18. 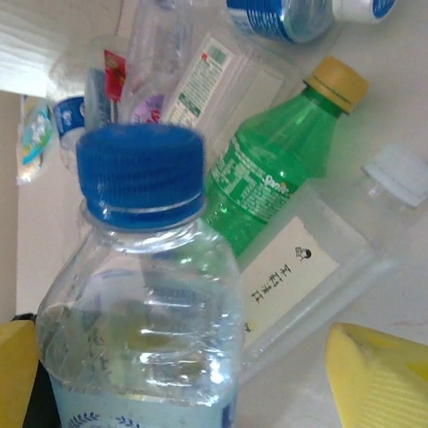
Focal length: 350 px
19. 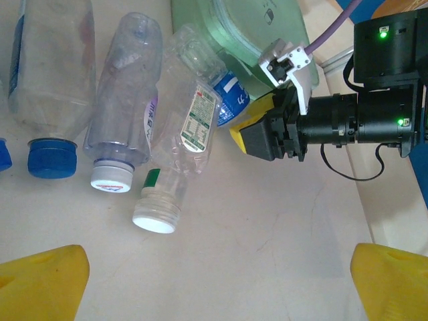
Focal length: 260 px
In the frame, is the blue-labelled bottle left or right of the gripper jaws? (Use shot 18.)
Right
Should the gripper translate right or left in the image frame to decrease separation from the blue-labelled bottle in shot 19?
Left
